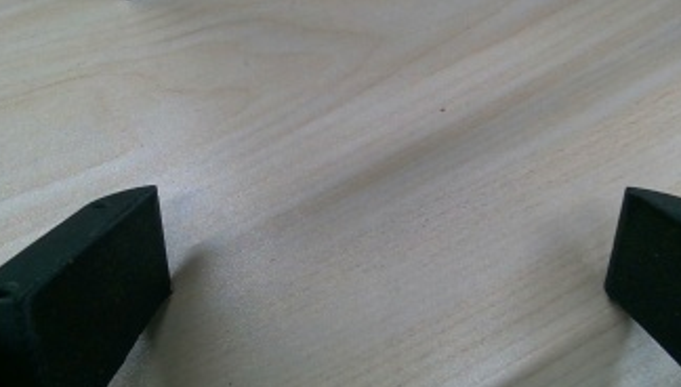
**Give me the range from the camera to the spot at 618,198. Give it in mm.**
140 millimeters

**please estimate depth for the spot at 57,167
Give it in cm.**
14.5 centimeters

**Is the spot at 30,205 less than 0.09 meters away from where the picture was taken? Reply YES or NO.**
NO

